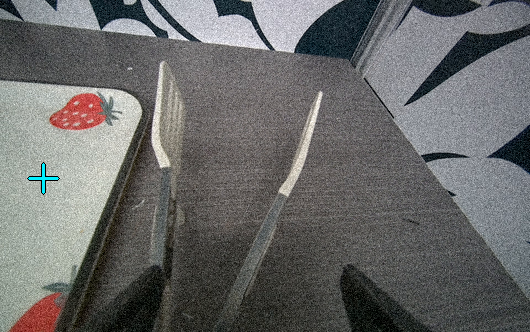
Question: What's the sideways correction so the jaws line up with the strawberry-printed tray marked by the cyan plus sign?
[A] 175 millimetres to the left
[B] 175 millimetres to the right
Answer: A

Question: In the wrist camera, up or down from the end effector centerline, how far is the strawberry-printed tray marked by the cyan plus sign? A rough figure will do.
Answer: 11 millimetres up.

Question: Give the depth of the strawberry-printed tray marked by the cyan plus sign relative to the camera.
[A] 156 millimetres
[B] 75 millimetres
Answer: A

